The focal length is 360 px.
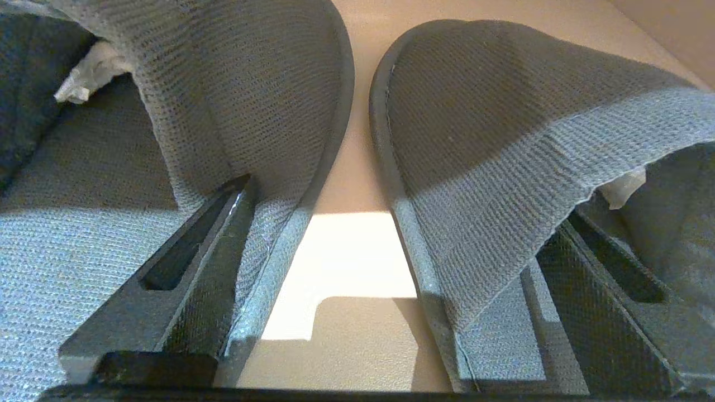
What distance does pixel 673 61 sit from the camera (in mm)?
308

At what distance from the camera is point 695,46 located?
30.4 cm

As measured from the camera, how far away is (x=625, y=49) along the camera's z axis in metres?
0.31

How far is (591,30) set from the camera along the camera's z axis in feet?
1.03

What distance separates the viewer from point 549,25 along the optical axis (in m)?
0.30
